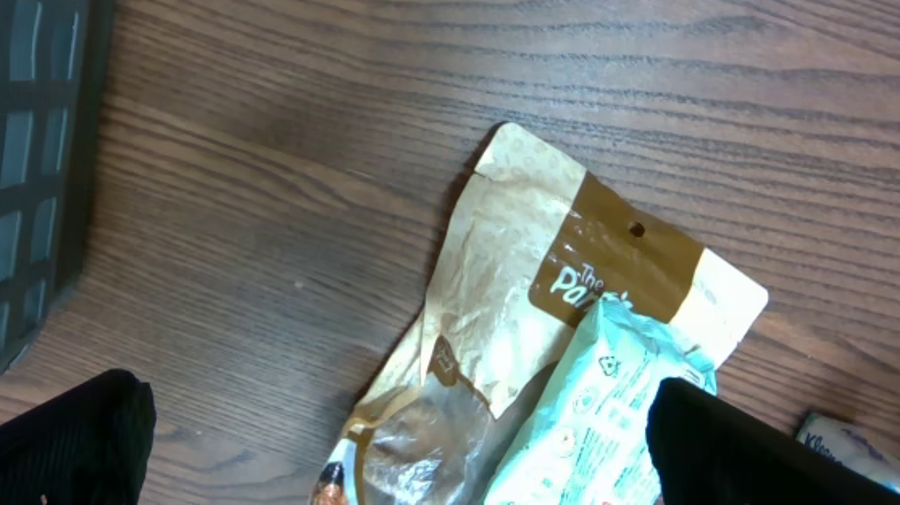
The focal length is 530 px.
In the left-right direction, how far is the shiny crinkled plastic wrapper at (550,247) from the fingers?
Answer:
Right: 6.6 cm
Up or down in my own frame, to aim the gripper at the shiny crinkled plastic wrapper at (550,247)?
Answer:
Down
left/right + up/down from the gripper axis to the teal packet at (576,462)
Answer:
Right: 7.6 cm, down: 11.3 cm
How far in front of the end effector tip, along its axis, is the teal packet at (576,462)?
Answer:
7.7 cm
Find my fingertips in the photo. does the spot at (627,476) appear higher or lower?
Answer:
Lower
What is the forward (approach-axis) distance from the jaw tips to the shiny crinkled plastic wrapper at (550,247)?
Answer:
12.1 cm
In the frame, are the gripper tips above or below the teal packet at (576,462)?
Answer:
Above
